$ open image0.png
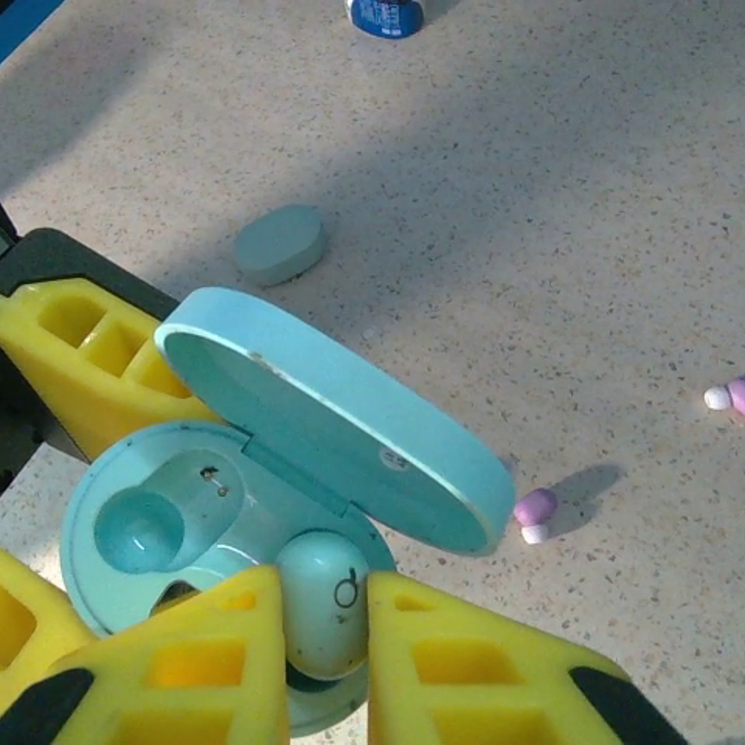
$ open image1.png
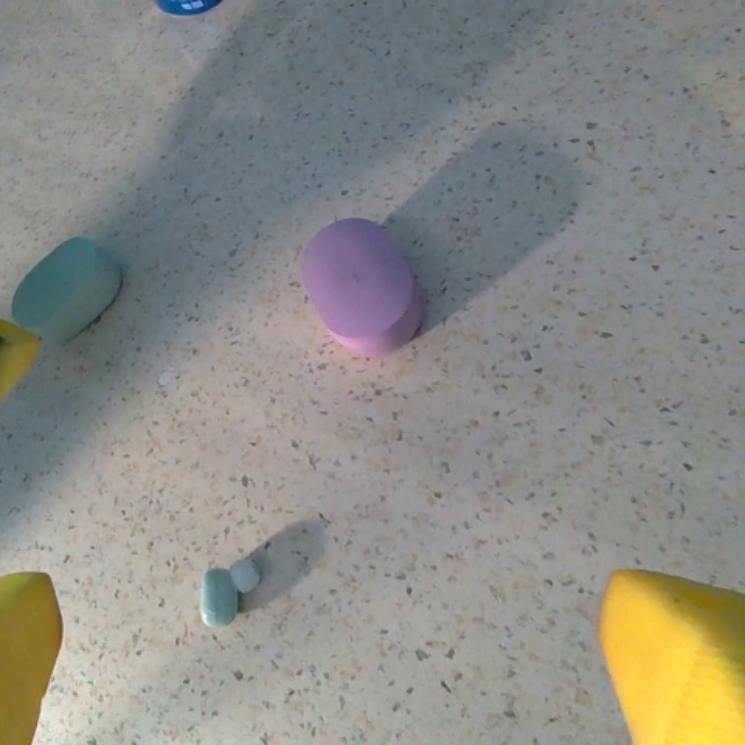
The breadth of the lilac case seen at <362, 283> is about four centimetres.
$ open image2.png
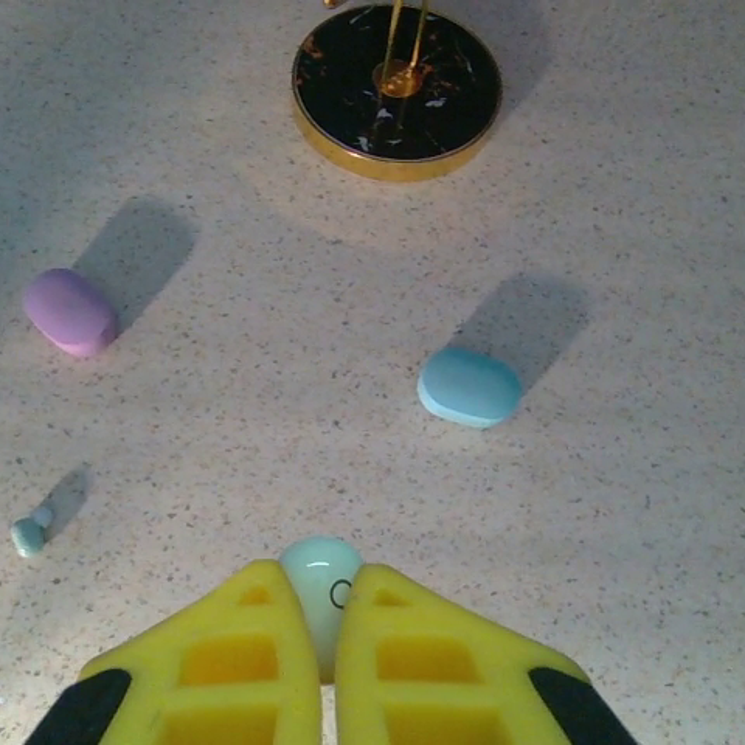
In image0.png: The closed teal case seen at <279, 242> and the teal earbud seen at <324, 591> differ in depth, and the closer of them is the teal earbud.
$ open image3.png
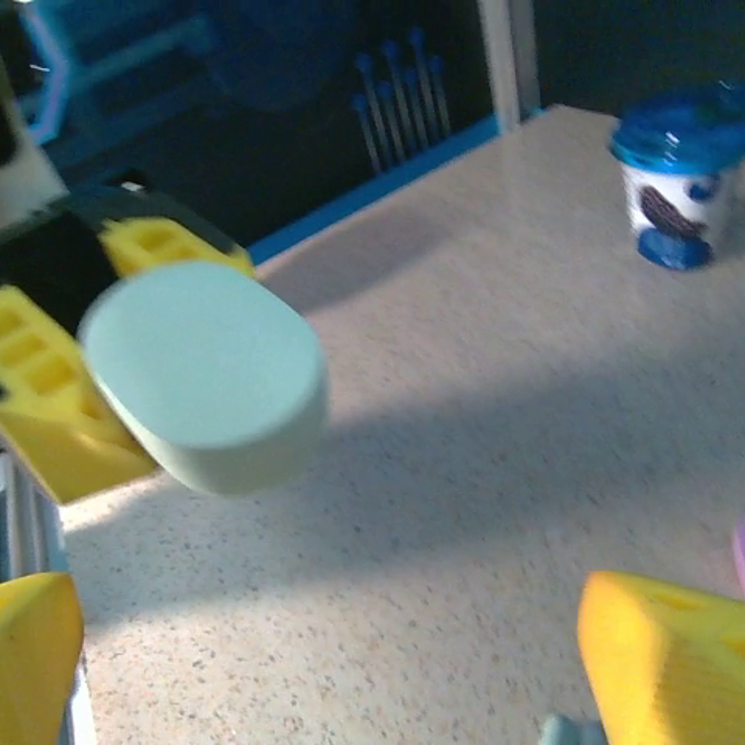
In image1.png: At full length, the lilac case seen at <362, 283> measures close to six centimetres.
